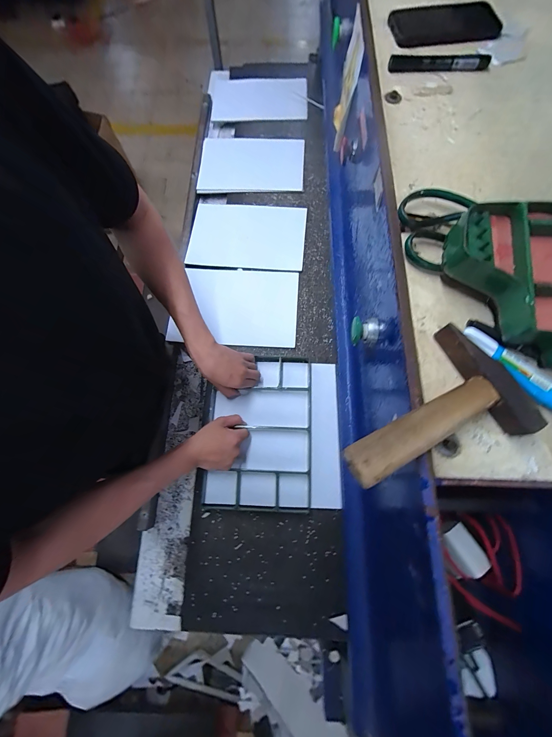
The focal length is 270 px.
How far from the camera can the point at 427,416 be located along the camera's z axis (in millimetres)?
225

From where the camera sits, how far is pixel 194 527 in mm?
523

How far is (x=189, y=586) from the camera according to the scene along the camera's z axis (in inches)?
19.47

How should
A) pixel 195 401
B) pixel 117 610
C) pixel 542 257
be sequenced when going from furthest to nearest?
pixel 117 610 → pixel 195 401 → pixel 542 257

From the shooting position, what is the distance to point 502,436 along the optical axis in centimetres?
24.9

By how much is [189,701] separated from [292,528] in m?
1.40

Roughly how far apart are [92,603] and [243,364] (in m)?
1.22

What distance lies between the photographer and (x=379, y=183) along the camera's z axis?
0.34 meters

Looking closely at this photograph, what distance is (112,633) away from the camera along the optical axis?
1.03m

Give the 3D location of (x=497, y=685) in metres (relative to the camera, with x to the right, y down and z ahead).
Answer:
(0.273, 0.390, 0.331)

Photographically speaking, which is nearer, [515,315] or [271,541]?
[515,315]

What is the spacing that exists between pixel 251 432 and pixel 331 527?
9.23 inches

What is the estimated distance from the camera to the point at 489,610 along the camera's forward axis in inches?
13.60

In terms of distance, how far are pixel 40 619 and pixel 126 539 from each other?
0.37m

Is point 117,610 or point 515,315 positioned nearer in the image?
point 515,315

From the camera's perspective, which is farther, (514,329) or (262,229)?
(262,229)

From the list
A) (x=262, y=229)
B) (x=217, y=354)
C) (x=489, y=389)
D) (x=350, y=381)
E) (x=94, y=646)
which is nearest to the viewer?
(x=489, y=389)

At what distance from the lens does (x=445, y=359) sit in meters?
0.27

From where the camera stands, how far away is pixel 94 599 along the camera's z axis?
1050mm

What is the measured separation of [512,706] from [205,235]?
3.330ft

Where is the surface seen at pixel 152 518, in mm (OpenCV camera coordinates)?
(-246, 300, 537)

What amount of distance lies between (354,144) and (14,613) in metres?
1.48

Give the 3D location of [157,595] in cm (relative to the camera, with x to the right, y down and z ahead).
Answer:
(-22.3, 42.9, 50.9)
